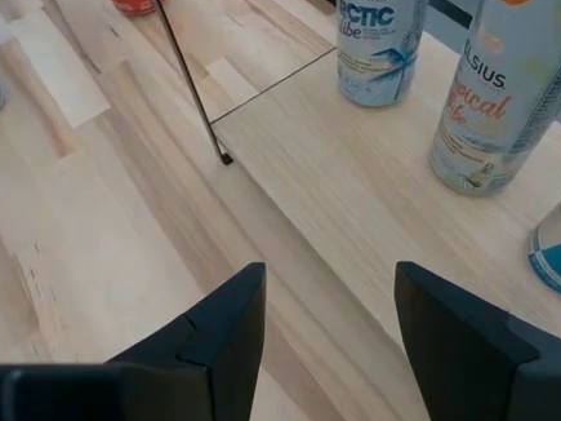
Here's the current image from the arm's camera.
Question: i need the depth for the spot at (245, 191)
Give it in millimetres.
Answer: 350 mm.

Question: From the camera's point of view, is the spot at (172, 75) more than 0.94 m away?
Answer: No.

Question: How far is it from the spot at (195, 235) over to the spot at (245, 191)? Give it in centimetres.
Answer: 5 cm.

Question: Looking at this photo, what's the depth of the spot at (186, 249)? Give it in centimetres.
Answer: 33 cm.

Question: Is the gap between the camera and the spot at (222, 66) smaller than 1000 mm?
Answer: Yes.

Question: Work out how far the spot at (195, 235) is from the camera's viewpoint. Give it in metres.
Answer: 0.34 m.

